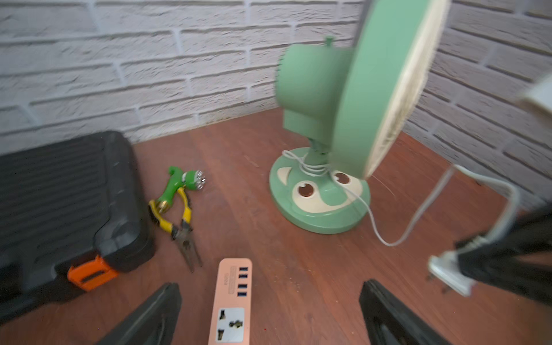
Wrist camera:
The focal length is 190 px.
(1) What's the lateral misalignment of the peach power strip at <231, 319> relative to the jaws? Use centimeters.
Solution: left 5.2
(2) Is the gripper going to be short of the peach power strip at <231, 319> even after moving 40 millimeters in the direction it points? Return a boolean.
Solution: True
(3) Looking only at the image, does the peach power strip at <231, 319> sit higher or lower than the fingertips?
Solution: Lower
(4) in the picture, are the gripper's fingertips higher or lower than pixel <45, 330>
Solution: Higher
